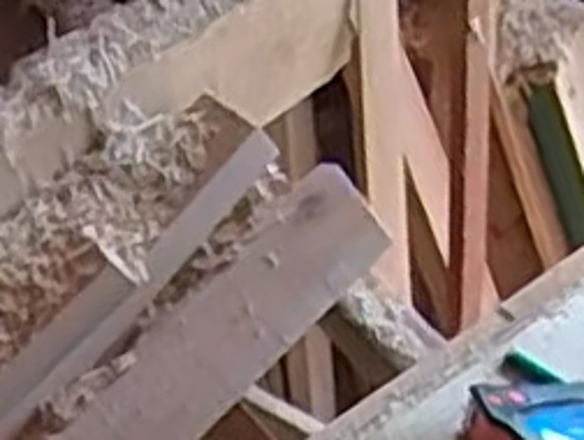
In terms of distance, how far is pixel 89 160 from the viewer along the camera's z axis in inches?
36.69

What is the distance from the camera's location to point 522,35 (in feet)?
4.389

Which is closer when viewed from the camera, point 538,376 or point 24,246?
point 538,376

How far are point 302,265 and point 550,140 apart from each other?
536 millimetres

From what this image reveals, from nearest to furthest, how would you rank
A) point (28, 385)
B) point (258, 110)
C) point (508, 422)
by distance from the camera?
point (508, 422) → point (28, 385) → point (258, 110)

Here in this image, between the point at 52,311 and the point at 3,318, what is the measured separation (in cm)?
3.4

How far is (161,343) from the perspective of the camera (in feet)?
2.998

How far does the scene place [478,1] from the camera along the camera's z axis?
1199mm

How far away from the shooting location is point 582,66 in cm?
135.4

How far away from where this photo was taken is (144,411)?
90.2 centimetres

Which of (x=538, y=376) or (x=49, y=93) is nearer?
(x=538, y=376)

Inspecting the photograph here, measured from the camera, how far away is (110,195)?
0.928m

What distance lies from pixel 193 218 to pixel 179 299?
0.062m

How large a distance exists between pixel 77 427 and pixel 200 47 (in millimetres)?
285

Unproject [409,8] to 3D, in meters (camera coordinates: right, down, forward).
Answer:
(0.110, -0.199, 1.307)

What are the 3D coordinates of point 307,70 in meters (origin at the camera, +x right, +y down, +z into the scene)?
(0.012, -0.117, 1.081)

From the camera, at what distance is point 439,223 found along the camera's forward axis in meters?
1.278

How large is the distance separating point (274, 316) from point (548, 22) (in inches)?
21.63

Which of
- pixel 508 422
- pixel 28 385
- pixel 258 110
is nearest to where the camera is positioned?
pixel 508 422

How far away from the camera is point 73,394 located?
90.3 centimetres

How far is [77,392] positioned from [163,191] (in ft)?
0.487

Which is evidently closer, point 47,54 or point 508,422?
point 508,422

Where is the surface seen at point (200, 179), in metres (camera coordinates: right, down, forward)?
(-0.062, -0.027, 0.927)
